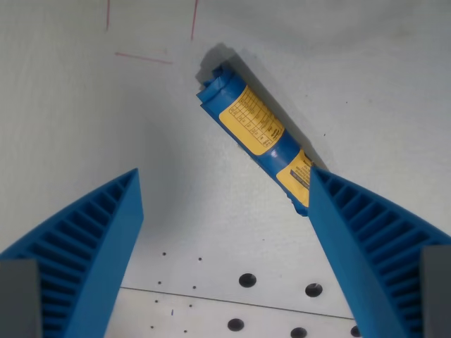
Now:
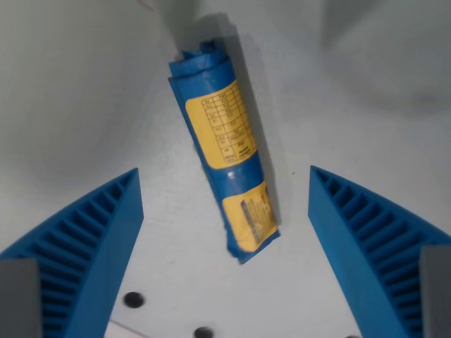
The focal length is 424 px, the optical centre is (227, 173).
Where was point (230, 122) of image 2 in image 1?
[255, 117]
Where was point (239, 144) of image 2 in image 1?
[268, 129]
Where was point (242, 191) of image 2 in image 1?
[287, 163]
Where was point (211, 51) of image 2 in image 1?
[221, 74]
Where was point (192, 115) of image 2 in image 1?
[226, 123]
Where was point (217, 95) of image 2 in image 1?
[237, 102]
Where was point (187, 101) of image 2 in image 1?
[219, 115]
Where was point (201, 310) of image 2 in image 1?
[302, 270]
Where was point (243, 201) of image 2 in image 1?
[291, 171]
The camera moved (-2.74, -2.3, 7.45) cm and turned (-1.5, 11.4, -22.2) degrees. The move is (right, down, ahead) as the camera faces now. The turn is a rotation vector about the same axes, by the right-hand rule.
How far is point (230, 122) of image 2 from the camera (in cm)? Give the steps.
In image 1: (255, 117)
Lens distortion: small
Corrected for the turn = (255, 117) rotated by (1.5, -11.4, 22.2) degrees = (194, 104)
Shift in x = 194 - 230 = -36 px
Pixels from centre = 194 - 227 = -33 px
Depth = (focal length * move right - pixels from centre * move ahead) / shift = (424 * (-2.74) - (-33) * 7.45) / (-36) = (-1161.76 - (-245.85)) / (-36) = -915.91 / (-36) = 25.4 cm
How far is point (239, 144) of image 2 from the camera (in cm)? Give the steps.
In image 1: (268, 129)
Lens distortion: small
Corrected for the turn = (268, 129) rotated by (1.5, -11.4, 22.2) degrees = (201, 121)
Shift in x = 201 - 239 = -38 px
Pixels from centre = 201 - 227 = -26 px
Depth = (focal length * move right - pixels from centre * move ahead) / shift = (424 * (-2.74) - (-26) * 7.45) / (-38) = (-1161.76 - (-193.7)) / (-38) = -968.06 / (-38) = 25.5 cm
